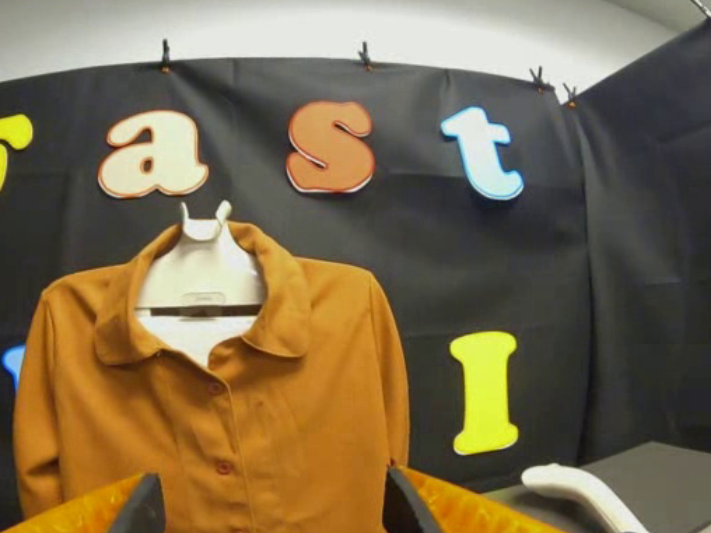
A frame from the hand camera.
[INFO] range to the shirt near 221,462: 39.4 cm.
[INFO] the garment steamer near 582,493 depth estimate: 43.7 cm.
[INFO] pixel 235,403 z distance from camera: 41.6 cm.
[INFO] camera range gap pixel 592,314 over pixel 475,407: 15.4 cm.
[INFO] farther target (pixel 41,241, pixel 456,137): Pixel 456,137.
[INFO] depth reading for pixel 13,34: 86.4 cm.
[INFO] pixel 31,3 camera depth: 92.4 cm.
